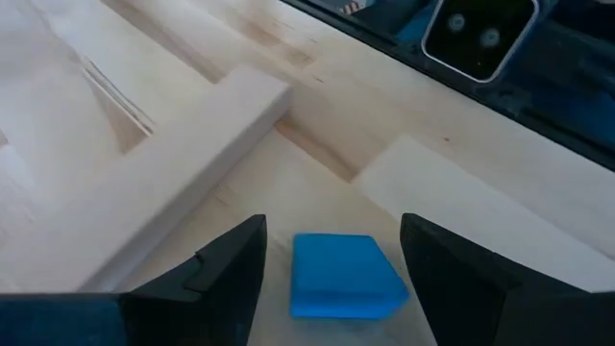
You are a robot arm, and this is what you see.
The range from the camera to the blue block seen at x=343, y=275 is 0.092m.
